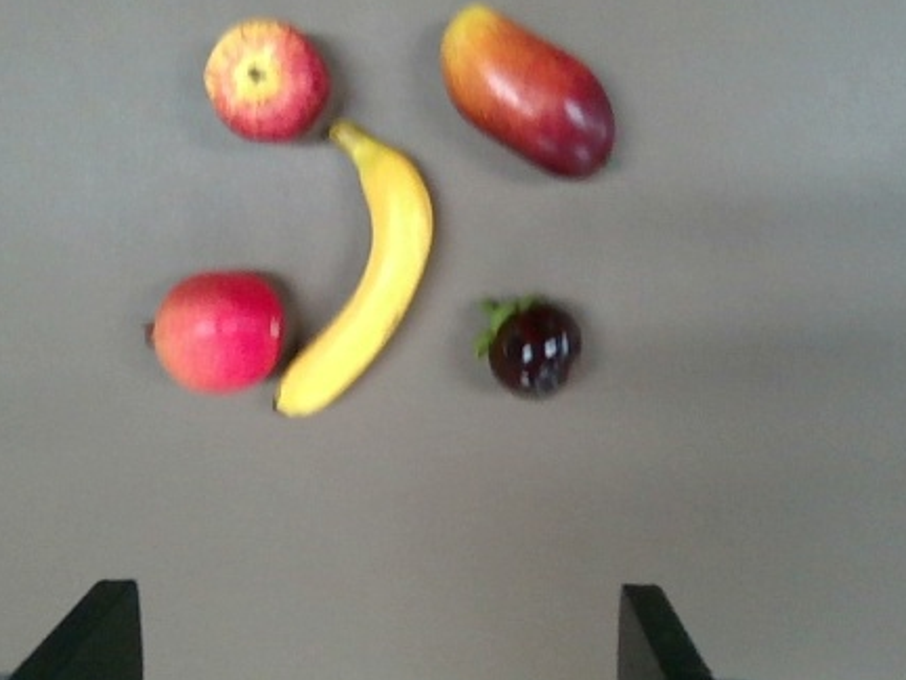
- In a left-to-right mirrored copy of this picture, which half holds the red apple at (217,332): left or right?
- right
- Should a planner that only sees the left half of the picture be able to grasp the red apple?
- yes
